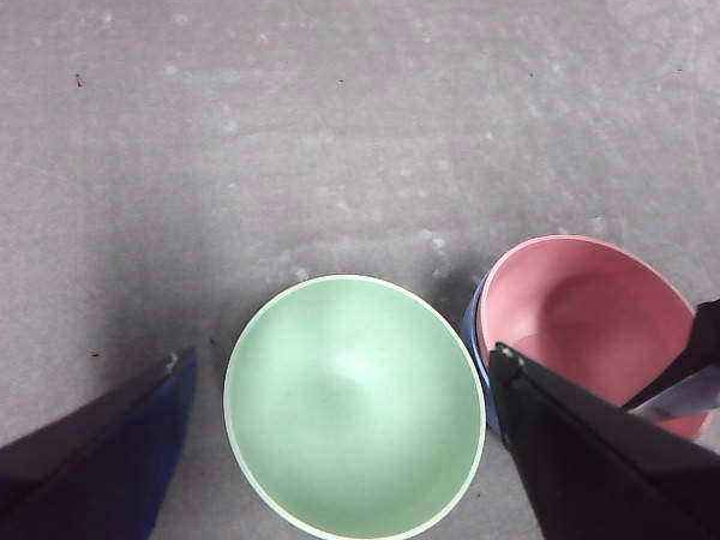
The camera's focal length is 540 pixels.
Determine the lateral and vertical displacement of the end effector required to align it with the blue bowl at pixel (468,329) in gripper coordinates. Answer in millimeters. right 81, down 101
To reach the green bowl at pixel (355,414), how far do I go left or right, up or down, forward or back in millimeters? right 7, down 160, forward 192
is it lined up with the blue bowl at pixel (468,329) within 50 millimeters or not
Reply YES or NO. NO.
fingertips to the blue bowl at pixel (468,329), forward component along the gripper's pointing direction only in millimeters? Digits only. 203
